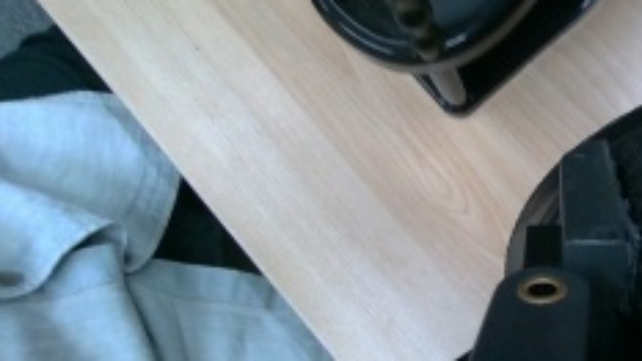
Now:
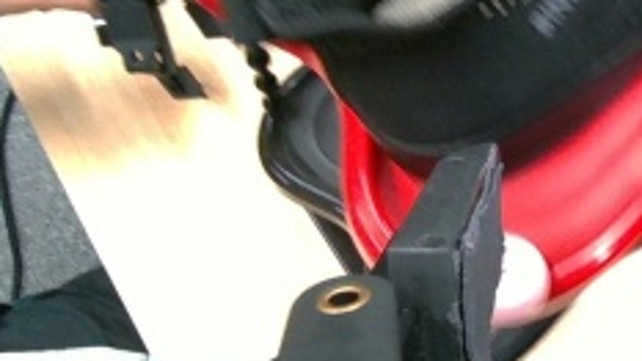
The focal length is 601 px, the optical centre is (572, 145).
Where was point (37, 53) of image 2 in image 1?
out of view
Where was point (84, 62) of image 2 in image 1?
out of view
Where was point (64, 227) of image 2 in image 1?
hidden
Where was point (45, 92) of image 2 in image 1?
out of view
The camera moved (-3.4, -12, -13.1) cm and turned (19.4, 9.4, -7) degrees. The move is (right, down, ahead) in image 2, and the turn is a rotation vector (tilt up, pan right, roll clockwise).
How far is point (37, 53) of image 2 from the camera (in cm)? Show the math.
Match in image 1: out of view, so can't triangulate
Depth by eye ≈ 54.9 cm
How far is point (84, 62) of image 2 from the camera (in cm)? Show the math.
Match in image 1: out of view, so can't triangulate
Depth by eye ≈ 55.6 cm
